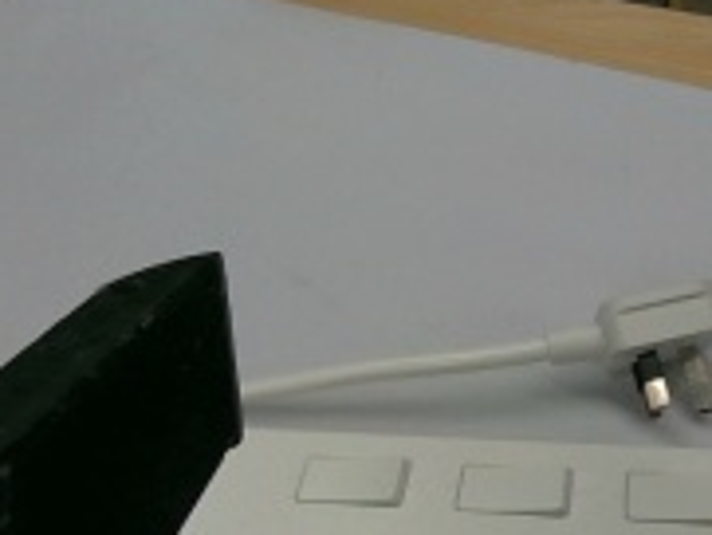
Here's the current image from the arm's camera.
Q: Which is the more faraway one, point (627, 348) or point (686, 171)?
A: Point (686, 171)
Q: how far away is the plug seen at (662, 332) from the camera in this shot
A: 23.8 centimetres
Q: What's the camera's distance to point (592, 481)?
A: 21.8 centimetres
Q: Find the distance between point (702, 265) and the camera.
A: 29.2 centimetres
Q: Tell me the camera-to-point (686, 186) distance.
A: 32.2 centimetres
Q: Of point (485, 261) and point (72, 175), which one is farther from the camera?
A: Point (72, 175)
